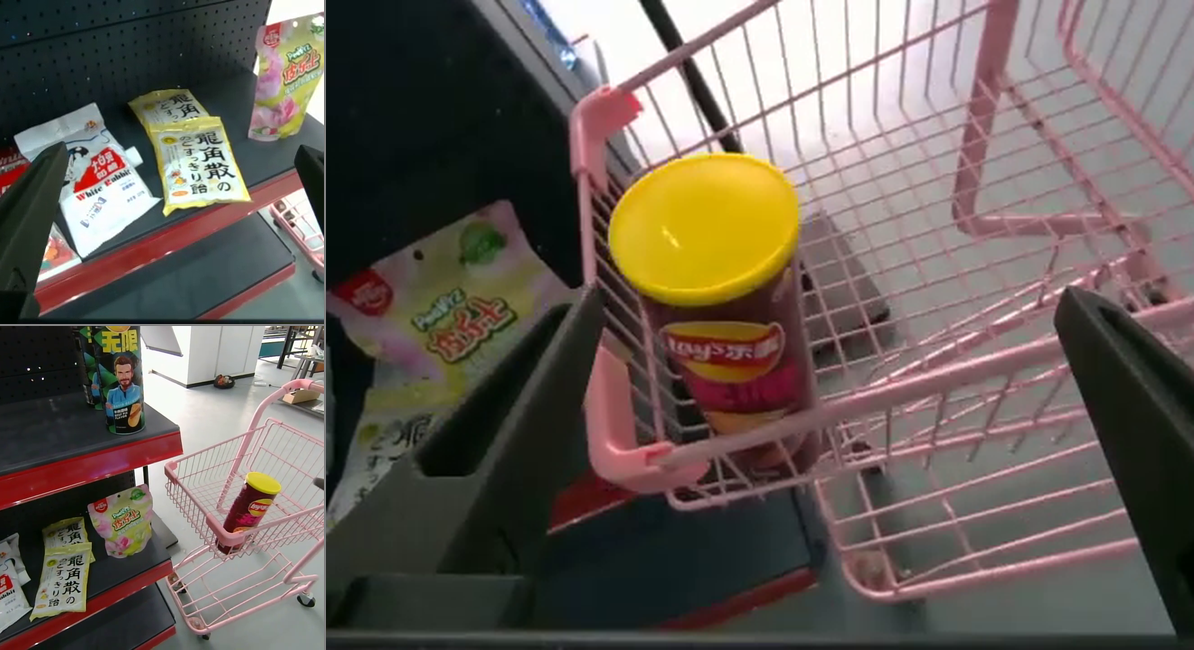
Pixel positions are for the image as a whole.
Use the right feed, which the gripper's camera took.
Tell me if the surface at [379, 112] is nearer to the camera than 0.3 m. no
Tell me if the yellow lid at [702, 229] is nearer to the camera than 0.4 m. yes
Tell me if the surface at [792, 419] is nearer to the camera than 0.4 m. yes
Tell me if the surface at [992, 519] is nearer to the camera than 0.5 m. no
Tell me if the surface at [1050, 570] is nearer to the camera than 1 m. yes
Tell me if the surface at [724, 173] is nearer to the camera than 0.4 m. yes
